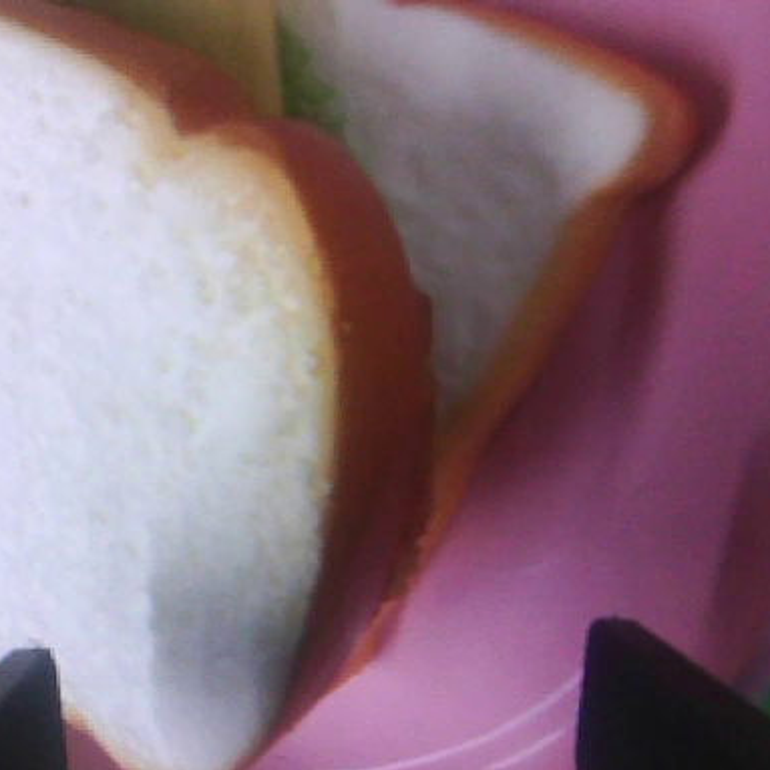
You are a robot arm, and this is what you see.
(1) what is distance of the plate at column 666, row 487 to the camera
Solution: The plate sits 14.6 centimeters from the camera.
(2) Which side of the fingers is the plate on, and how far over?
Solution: The horizontal offset in the image from the tool tip to the plate is 5.3 centimeters to the right.
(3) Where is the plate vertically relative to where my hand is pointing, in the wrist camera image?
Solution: In the tool frame, the plate's up/down displacement from the approach line is 1.4 centimeters up.
